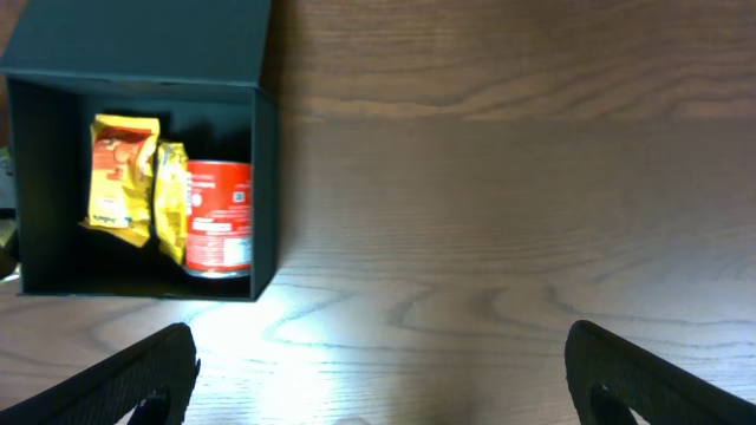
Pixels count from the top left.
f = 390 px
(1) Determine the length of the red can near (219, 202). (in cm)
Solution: 10.2 cm
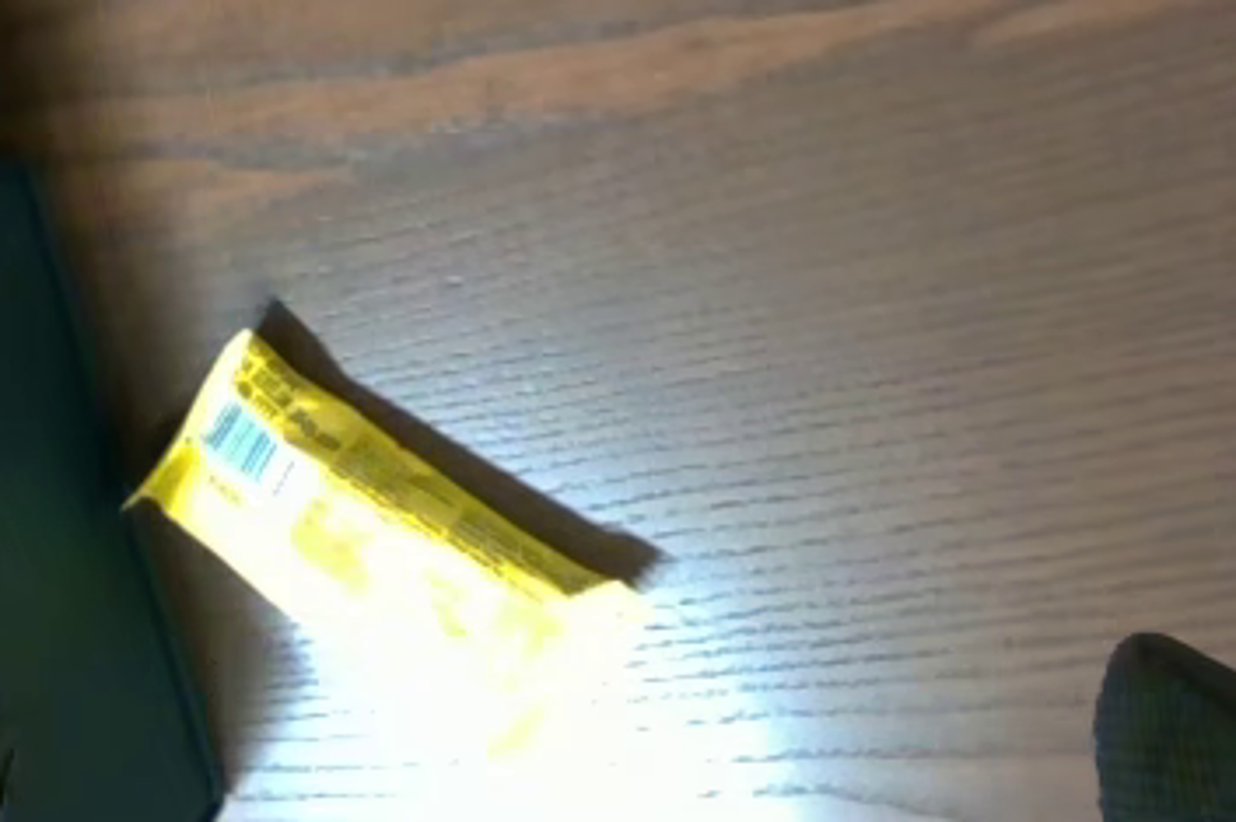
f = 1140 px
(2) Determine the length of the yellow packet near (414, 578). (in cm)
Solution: 11.3 cm
